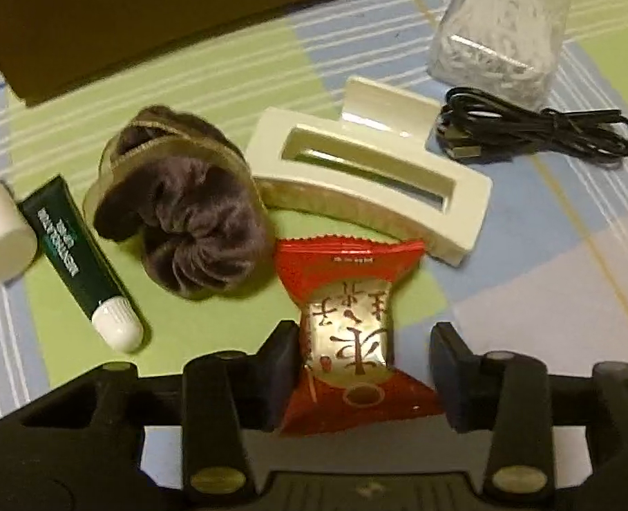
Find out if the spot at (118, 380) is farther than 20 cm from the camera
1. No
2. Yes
1. No

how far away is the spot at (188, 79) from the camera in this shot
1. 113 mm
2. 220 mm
2. 220 mm

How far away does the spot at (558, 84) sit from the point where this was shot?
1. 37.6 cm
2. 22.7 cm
2. 22.7 cm

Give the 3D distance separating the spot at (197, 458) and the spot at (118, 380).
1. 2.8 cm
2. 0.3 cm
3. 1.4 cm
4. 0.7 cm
1. 2.8 cm

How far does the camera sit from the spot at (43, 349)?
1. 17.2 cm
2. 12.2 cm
1. 17.2 cm

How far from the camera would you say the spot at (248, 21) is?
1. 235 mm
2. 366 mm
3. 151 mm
1. 235 mm

